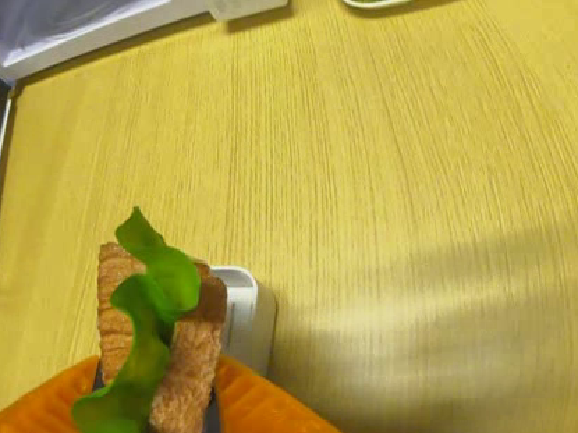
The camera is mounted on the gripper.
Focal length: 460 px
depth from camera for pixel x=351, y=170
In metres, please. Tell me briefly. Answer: 0.32 m from the camera.
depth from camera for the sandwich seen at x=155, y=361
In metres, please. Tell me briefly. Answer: 0.11 m from the camera.
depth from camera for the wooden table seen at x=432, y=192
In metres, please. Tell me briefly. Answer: 0.30 m from the camera.
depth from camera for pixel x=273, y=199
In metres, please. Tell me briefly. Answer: 0.33 m from the camera.
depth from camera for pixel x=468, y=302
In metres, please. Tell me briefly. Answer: 0.26 m from the camera.
